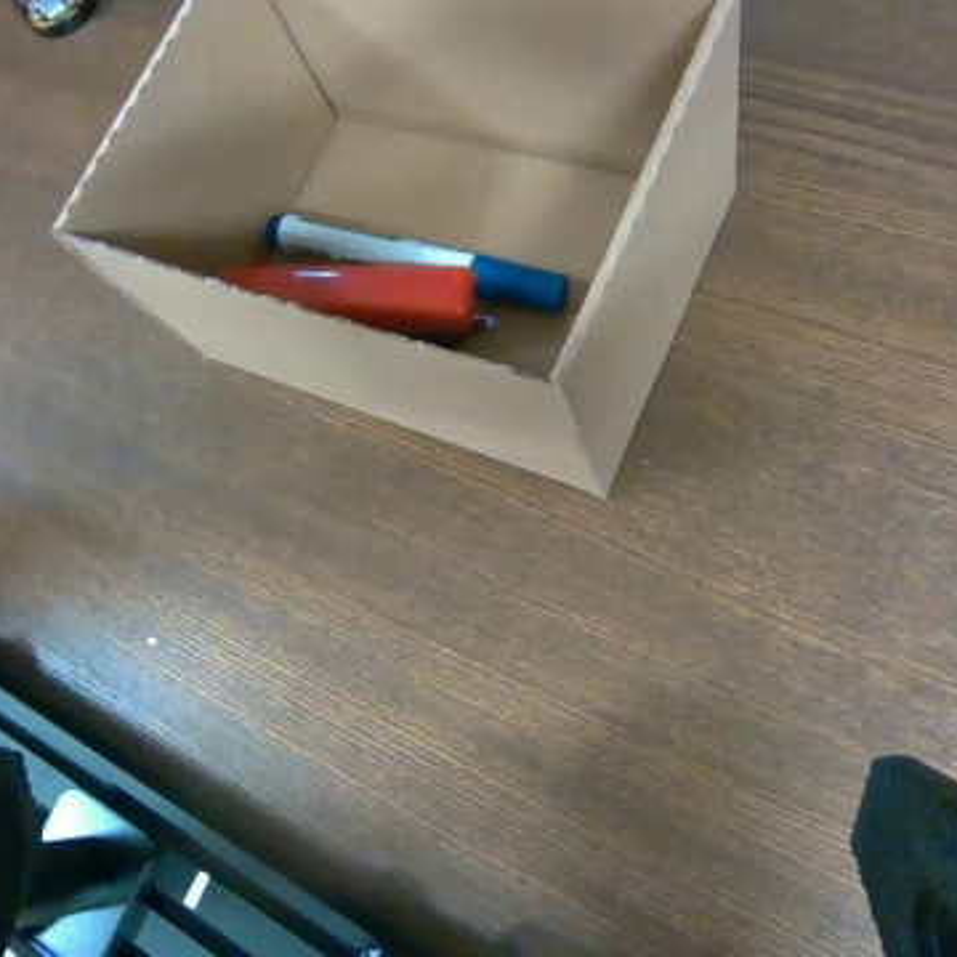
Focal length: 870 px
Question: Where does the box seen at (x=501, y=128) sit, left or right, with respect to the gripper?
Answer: Right.

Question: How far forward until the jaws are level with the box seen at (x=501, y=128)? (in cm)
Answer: 31.9 cm.

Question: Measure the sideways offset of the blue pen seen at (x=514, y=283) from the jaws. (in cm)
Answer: Right: 2.3 cm.

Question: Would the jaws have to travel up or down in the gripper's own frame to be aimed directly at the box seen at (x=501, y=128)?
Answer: Up.

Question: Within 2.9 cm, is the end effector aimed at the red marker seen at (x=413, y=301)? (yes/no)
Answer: Yes.

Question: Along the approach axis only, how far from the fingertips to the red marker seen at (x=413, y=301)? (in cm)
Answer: 25.2 cm.

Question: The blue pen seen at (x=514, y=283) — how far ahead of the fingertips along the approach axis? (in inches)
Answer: 10.5 in.

